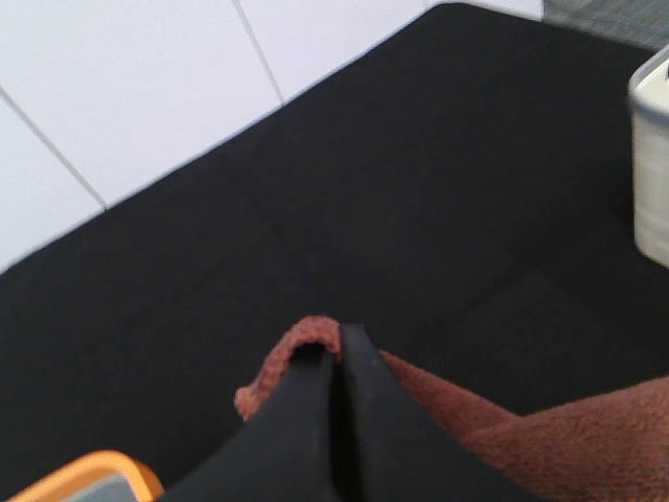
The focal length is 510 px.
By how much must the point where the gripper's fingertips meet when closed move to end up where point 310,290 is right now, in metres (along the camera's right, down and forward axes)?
(-0.029, 0.051, 0.564)

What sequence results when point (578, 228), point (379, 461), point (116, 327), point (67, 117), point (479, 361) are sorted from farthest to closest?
point (67, 117) > point (116, 327) > point (578, 228) > point (479, 361) > point (379, 461)

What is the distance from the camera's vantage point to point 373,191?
77.9cm

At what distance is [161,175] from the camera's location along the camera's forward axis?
1001 mm

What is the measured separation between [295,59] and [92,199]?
0.468 meters

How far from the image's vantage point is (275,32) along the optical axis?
0.975 m

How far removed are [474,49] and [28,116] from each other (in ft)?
2.532

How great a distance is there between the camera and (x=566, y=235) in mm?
618

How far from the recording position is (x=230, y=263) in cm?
77.1

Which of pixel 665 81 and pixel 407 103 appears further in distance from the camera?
pixel 407 103

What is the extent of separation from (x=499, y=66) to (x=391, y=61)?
220 mm

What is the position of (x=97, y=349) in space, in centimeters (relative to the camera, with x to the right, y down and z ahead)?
(-33.2, 17.2, 73.5)

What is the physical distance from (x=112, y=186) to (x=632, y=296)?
0.850m

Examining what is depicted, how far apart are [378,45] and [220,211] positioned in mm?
507

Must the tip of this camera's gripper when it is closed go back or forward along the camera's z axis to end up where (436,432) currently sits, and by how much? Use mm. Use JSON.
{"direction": "back", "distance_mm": 45}

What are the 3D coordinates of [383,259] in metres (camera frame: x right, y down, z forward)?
(0.067, 0.042, 0.682)

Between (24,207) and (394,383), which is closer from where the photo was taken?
(394,383)

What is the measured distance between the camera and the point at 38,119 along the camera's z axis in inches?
33.20

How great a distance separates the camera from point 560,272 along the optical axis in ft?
1.926

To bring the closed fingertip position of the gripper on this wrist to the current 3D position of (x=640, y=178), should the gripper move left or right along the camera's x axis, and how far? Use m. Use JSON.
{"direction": "right", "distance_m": 0.295}

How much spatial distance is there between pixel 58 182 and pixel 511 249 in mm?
759

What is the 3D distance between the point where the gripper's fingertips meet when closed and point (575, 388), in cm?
46.0

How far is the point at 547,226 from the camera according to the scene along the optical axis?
0.636 m

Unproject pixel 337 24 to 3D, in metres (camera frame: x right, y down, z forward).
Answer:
(0.009, -0.407, 1.037)

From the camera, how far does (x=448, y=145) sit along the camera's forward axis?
2.613ft

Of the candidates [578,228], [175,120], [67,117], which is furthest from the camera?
[175,120]

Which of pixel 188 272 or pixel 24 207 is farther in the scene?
pixel 24 207
